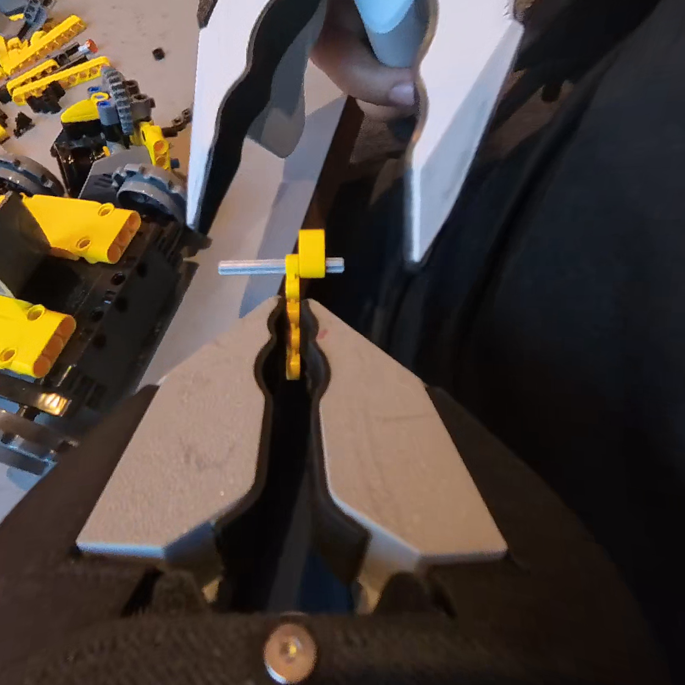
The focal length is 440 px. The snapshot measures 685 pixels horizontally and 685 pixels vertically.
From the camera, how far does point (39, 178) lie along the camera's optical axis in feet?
0.64

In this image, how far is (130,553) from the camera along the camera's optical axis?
0.06 metres

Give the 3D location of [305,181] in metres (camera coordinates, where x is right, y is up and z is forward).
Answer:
(-0.020, 0.078, 0.215)

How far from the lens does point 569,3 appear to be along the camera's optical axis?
19.5 centimetres

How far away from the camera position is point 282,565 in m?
0.14

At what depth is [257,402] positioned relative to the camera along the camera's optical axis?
0.09 metres

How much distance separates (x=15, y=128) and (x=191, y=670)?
342 millimetres

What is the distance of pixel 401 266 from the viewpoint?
0.19 m

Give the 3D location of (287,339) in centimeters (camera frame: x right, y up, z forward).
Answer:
(-1.8, 0.1, 13.0)

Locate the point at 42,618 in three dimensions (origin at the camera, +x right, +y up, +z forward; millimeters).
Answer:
(-39, -35, 52)

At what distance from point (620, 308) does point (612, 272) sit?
0.01 metres

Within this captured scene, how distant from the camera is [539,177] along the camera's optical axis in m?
0.16

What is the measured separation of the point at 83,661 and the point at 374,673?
0.105ft

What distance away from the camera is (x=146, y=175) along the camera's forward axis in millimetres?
173

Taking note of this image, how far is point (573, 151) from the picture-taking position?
14.9 cm

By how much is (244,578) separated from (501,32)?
16.9cm
